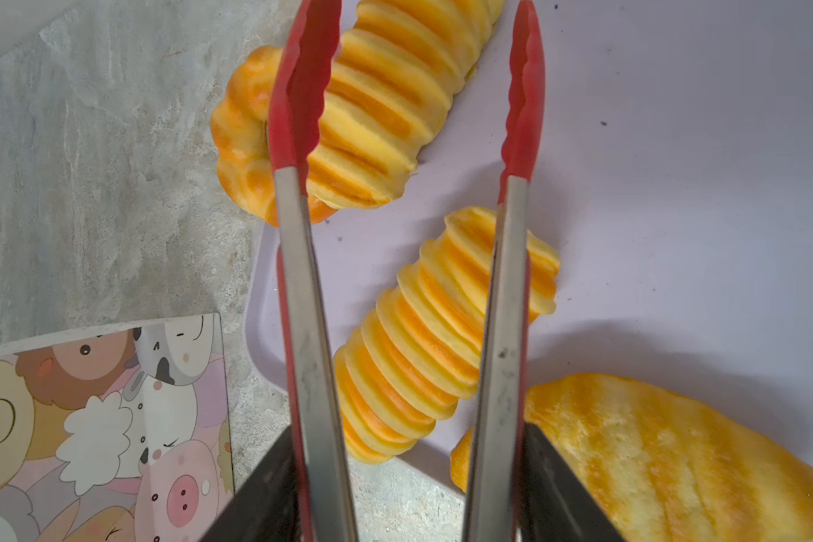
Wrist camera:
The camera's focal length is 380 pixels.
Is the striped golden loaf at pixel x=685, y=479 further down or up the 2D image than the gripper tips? Down
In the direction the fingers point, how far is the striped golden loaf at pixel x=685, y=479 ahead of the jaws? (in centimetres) 2.4 centimetres
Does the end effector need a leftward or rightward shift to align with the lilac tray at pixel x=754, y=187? Right
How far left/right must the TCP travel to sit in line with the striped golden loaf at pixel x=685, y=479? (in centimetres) Right: 10.3 centimetres
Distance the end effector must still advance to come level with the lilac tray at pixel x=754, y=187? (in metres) 0.089 metres
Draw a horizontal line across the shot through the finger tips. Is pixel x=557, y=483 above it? No
